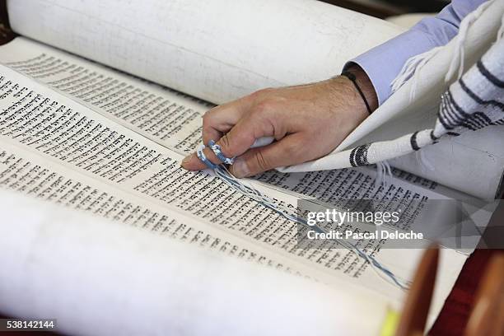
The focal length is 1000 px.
Confirm or deny: the blue and silver cord is wider than 2 cm. (Y/N)
N
Where along the depth axis is the tassel at (x=413, y=70), counting from the camera? Report lengths in cm. No need to be exact.
92 cm
Work out how far the blue and silver cord at (x=287, y=211) is from the tassel at (x=413, y=70). Report lengths in cm. No need to be exact.
17 cm
